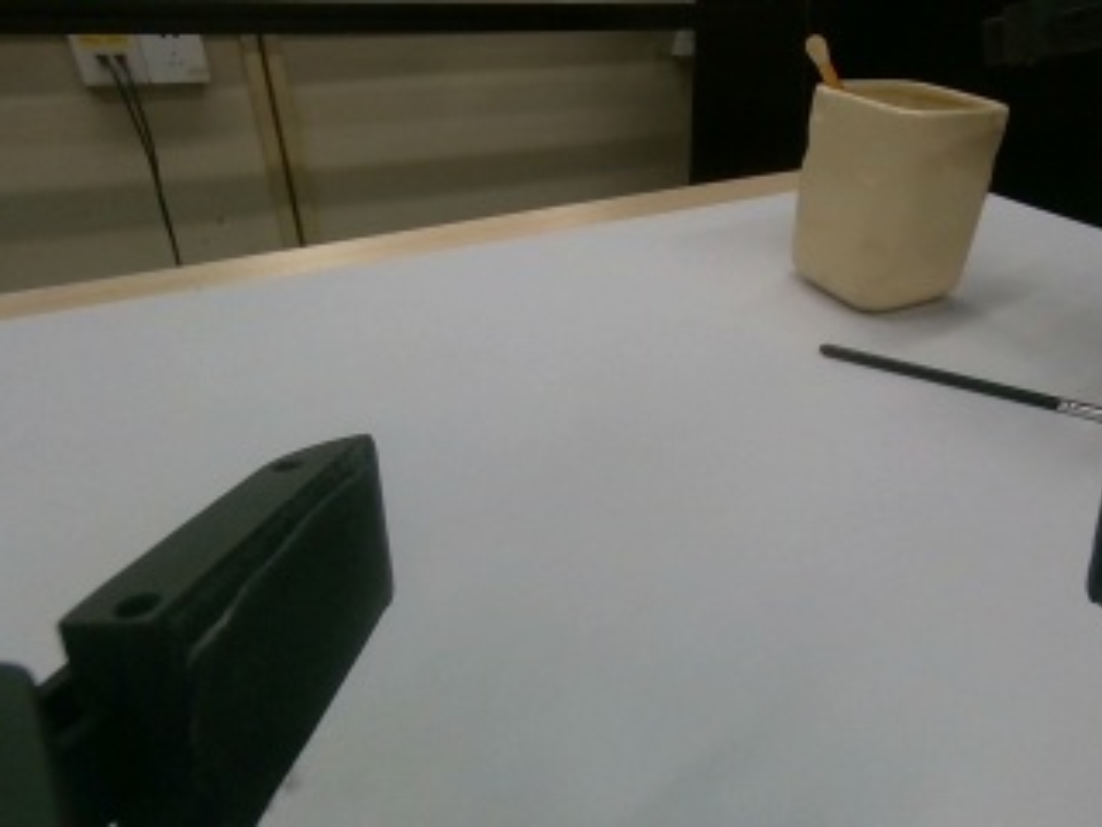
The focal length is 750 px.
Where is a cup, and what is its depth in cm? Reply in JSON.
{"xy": [903, 136], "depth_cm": 36.5}
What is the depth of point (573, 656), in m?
0.212
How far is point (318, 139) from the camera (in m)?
1.378
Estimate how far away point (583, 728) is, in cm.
19.3
